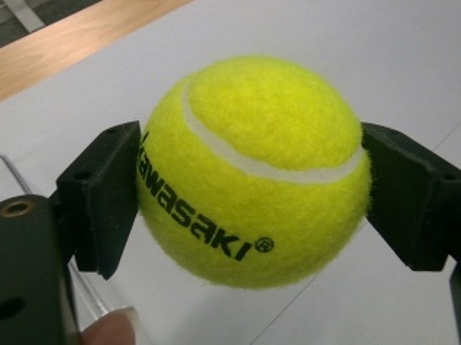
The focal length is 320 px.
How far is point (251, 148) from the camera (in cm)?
8.0
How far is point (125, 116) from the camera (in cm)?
28.4
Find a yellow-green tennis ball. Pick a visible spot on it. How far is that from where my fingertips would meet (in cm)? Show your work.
Where the fingertips would meet: pixel (241, 157), depth ≈ 10.8 cm
Yellow-green tennis ball: pixel (254, 171), depth ≈ 7.9 cm
Forward = object depth − fingertip depth = 7.9 − 10.8 = -2.9 cm
Right of the fingertips ≈ 0.2 cm
Down from the fingertips ≈ 0.5 cm
Distance = √(forward² + right² + down²) = √((-2.9)² + 0.2² + 0.5²) = 2.9 cm
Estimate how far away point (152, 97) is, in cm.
29.6
